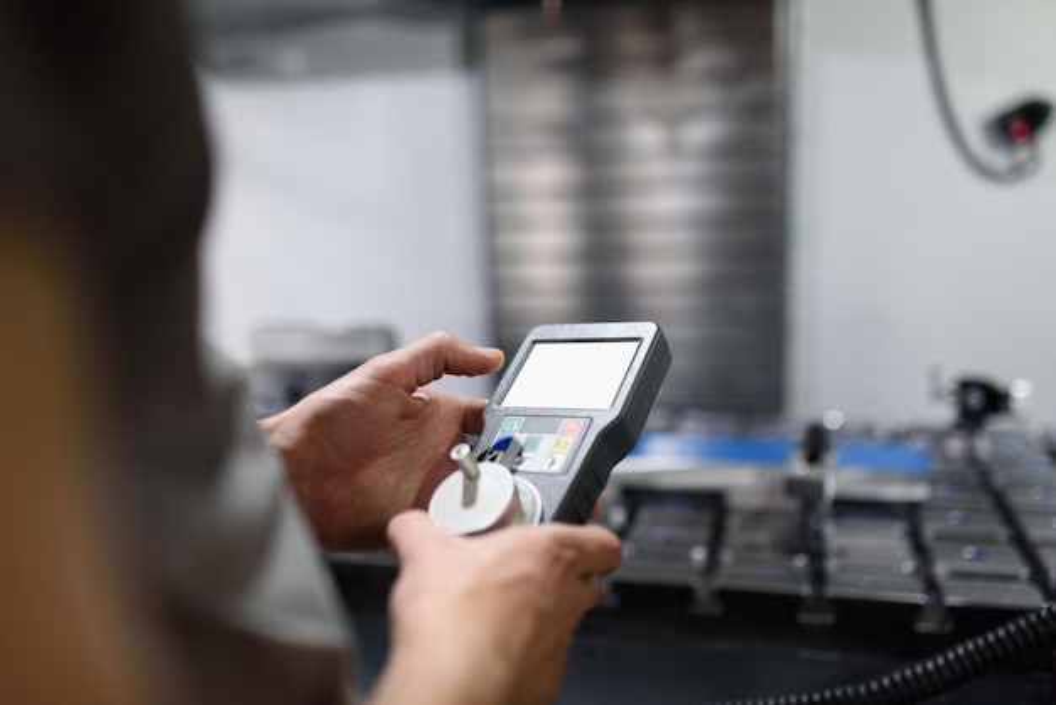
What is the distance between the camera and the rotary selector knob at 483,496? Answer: 79.1cm.
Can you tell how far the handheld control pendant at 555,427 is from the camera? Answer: 85.7cm.
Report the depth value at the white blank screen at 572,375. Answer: 89.7cm.
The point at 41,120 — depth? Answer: 56.4cm.
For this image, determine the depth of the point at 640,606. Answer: 125.1cm.
